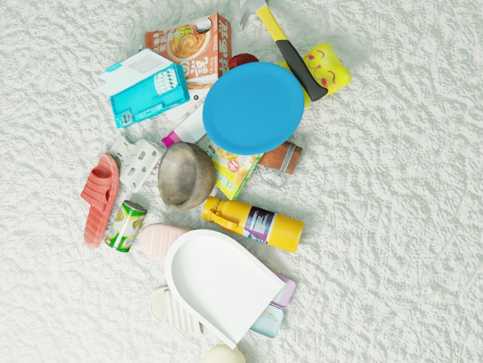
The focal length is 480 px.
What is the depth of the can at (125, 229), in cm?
121.6
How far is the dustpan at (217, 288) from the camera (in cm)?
109.8
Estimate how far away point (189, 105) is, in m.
1.195
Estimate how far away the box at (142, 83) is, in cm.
116.0
